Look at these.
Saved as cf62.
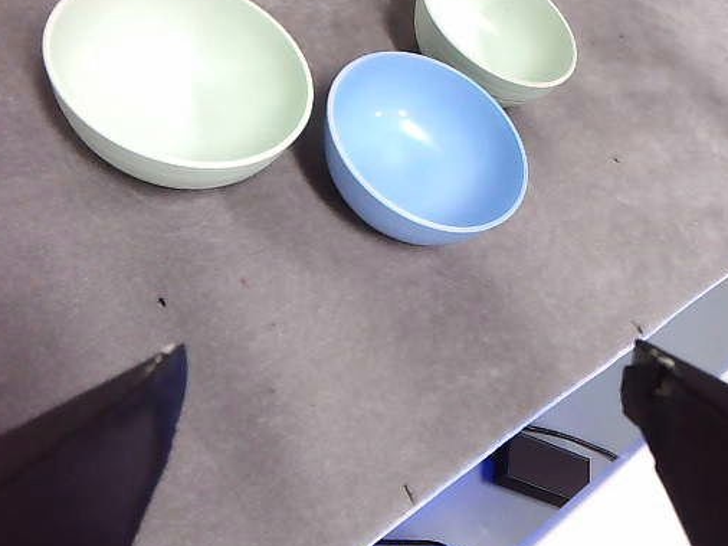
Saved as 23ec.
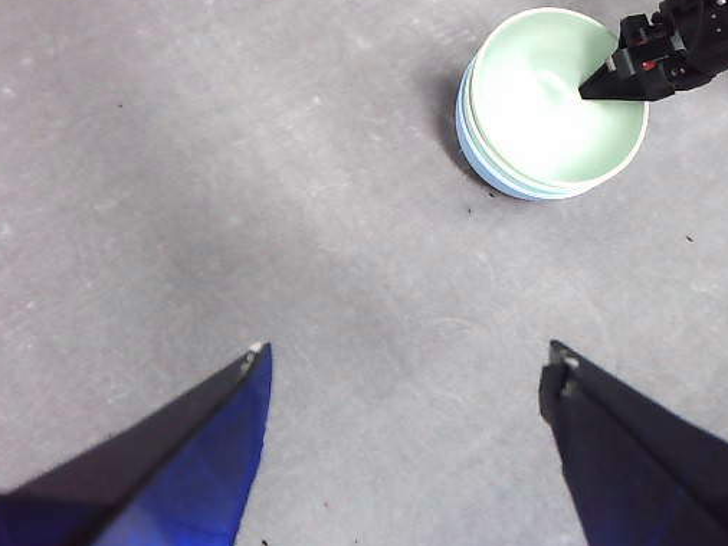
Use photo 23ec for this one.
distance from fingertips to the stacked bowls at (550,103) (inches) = 17
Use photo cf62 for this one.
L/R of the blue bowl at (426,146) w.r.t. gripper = right
